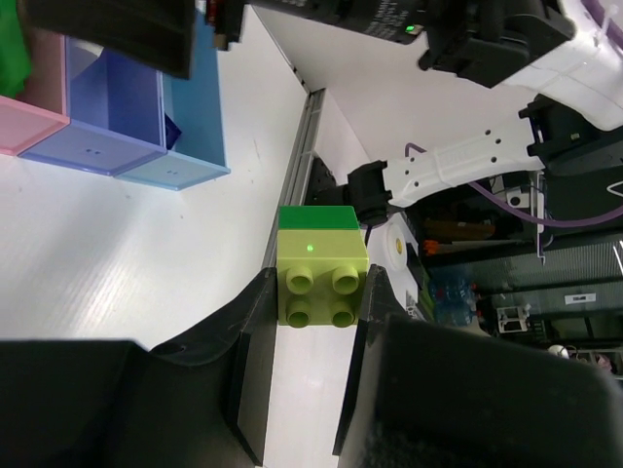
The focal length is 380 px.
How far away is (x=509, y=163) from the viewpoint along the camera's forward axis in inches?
17.51

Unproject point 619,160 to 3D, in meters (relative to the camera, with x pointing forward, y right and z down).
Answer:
(0.400, 0.326, -0.081)

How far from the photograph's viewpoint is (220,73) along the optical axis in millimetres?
504

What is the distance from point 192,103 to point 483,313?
4.782 metres

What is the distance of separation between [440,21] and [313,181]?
0.438m

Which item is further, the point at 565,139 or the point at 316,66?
the point at 316,66

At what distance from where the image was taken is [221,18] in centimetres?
20.3

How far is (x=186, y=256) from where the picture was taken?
39.7 centimetres

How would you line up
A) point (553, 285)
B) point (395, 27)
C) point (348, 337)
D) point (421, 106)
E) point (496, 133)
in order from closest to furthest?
point (395, 27) → point (496, 133) → point (348, 337) → point (421, 106) → point (553, 285)

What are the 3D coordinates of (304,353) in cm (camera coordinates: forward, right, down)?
(54.4, -1.1, 16.5)

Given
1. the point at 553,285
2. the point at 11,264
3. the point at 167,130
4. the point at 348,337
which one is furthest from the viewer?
the point at 553,285

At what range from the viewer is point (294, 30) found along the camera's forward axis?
27.05 inches

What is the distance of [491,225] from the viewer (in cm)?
407.3

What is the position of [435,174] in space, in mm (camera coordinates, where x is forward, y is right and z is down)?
(502, 163, -83)

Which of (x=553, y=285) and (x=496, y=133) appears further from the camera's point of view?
(x=553, y=285)

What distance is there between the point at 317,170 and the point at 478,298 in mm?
4382

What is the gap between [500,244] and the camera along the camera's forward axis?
13.530 feet

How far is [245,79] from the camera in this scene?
1.814ft

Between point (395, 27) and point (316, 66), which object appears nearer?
point (395, 27)

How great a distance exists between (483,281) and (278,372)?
4.372 metres

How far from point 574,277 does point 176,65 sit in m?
4.808

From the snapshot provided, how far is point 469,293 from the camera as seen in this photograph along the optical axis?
426.8cm

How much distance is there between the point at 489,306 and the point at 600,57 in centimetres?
473.6
